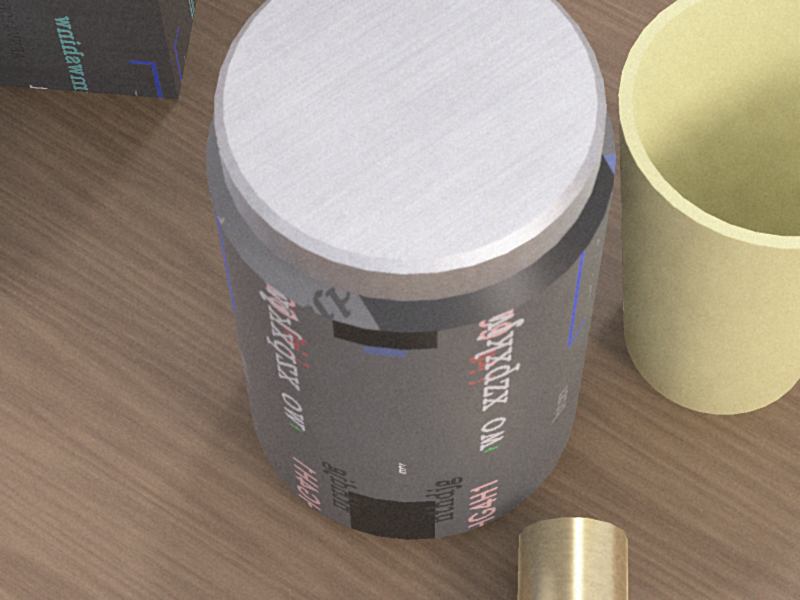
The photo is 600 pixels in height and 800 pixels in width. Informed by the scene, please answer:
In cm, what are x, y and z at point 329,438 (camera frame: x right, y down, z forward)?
(-1.6, 3.2, 43.9)

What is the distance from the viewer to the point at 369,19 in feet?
1.295

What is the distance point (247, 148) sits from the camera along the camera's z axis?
0.380 m

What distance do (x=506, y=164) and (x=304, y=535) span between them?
150 mm

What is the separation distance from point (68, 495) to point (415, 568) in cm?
9.3

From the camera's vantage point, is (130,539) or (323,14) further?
(130,539)

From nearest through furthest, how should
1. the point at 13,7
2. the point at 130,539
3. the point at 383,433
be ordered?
the point at 383,433 → the point at 130,539 → the point at 13,7

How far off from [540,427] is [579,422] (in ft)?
0.176

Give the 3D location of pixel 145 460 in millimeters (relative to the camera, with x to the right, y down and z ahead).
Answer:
(-67, 42, 501)

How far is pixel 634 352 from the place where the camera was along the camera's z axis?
50.5 cm

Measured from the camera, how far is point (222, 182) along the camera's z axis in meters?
0.396

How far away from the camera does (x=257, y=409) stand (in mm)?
469

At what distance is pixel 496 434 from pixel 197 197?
5.60 inches

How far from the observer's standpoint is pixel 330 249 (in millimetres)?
369

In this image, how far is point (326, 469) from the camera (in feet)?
1.500

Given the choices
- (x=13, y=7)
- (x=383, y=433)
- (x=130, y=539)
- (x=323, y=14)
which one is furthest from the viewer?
(x=13, y=7)

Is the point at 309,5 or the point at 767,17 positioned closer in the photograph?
the point at 309,5

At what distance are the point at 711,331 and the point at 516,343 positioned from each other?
0.075 meters

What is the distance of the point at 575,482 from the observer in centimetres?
49.7

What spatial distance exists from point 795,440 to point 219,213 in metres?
0.185

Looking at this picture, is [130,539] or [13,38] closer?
[130,539]

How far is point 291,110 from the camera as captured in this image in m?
0.384

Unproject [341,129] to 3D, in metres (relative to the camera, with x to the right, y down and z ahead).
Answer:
(-0.012, -0.034, 0.382)
